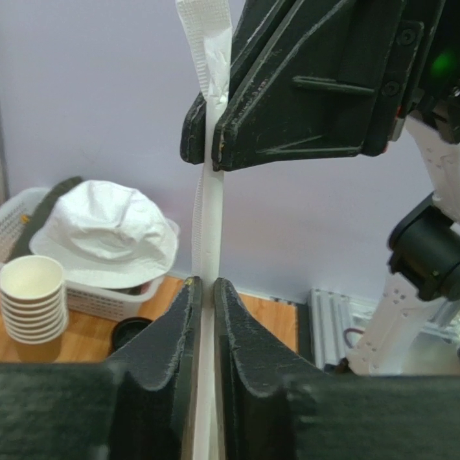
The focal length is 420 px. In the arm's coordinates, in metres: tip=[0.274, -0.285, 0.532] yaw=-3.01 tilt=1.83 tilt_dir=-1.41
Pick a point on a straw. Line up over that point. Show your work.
Straw: at (210, 214)
Where the gripper would land: (207, 290)
Offset right in the image ≈ -0.002 m
Offset up in the image ≈ 0.005 m
Image right, in the arm's axes = (cos(yaw), sin(yaw)) = (cos(-3.01), sin(-3.01)) = (-0.991, -0.131)
Image up, in the arm's axes = (-sin(yaw), cos(yaw)) = (0.131, -0.991)
Move = offset right × image right + offset up × image up = -0.002 × (-0.991, -0.131) + 0.005 × (0.131, -0.991) = (0.003, -0.005) m
New position = tip + move = (0.274, -0.285) + (0.003, -0.005) = (0.277, -0.290) m
Distance to move = √(0.003² + (-0.005)²) = 0.006 m
Lined up already (within 0.02 m)? 0.006 < 0.02, so yes
